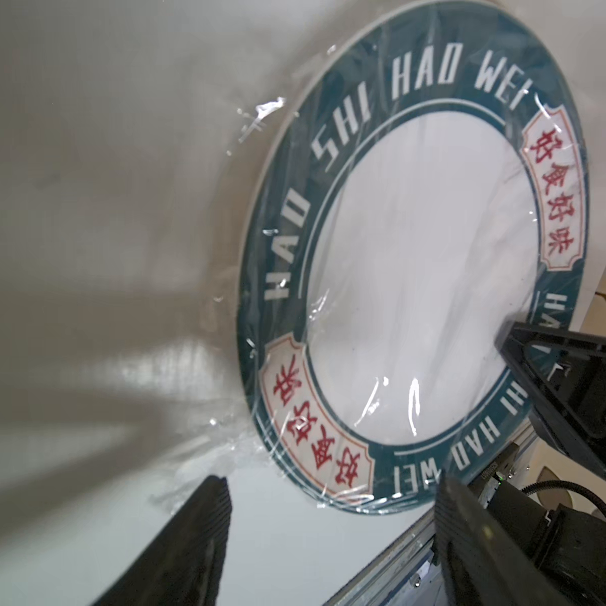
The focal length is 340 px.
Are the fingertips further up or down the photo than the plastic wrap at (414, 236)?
down
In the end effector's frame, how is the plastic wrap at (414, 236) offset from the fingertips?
0.032 m to the right; 0.049 m up; 0.068 m forward
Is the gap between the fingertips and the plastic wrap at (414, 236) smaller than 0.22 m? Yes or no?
yes
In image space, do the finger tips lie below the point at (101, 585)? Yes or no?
no
